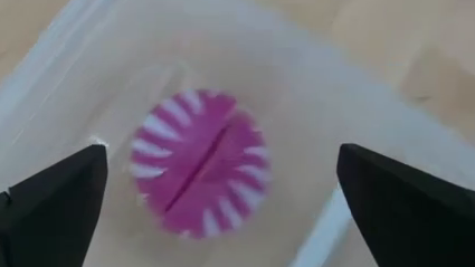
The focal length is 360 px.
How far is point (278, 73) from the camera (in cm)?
17.9
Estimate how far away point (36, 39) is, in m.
0.175
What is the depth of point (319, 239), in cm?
16.6
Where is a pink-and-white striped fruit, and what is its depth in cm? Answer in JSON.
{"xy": [200, 179], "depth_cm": 12.5}
